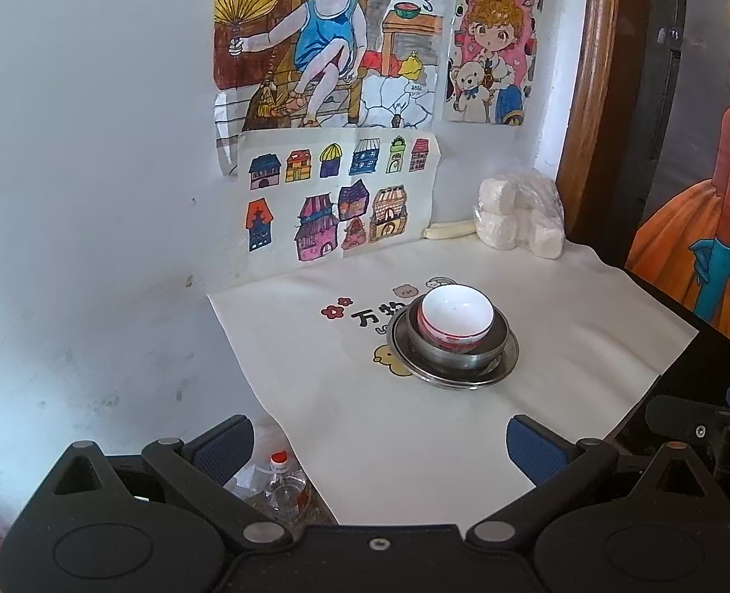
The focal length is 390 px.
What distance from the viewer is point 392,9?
0.501m

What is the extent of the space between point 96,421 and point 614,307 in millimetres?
977

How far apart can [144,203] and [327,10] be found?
36.9cm

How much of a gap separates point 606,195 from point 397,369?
0.788 m

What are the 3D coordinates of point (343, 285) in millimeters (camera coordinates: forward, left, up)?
(635, 34, 17)

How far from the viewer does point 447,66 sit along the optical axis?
61.3 cm

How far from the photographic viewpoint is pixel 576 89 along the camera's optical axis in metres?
0.713

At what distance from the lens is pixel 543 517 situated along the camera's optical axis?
0.058 metres

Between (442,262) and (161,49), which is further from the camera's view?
(442,262)

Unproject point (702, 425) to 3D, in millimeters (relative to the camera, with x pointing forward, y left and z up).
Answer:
(121, -152, -55)

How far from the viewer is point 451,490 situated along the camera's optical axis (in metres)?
0.347

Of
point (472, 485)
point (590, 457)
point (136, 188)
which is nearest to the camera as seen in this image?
point (590, 457)

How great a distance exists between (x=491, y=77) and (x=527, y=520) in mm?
814

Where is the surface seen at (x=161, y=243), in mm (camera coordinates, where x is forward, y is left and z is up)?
(508, 290, 80)

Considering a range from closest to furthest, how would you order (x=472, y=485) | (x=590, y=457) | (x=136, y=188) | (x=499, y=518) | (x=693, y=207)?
(x=499, y=518), (x=590, y=457), (x=472, y=485), (x=136, y=188), (x=693, y=207)

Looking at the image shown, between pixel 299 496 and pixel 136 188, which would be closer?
pixel 136 188

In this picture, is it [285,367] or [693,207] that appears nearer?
[285,367]

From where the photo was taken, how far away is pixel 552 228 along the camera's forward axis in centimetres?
72.6

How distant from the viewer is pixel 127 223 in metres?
0.463

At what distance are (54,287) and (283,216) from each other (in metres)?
0.371

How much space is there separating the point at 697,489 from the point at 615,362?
0.547 meters

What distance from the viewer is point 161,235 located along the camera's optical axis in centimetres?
50.1

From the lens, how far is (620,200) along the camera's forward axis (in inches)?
34.77
